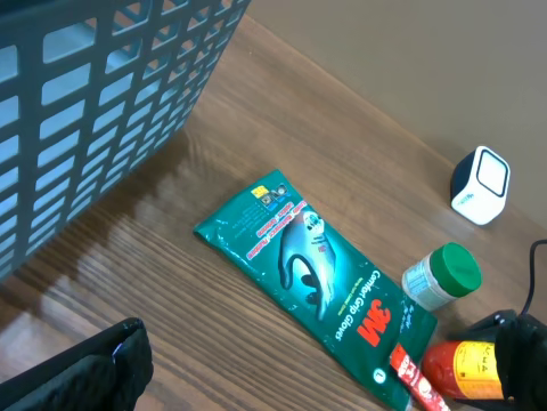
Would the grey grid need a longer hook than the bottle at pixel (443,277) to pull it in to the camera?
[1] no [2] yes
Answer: 1
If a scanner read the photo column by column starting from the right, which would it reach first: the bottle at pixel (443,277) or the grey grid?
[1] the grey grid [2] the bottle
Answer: 2
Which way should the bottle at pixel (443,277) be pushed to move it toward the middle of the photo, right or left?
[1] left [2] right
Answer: 1
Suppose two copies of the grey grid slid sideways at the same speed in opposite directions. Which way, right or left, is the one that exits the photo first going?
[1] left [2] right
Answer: 1
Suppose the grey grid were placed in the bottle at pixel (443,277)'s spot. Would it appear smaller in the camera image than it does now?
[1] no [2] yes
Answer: 2
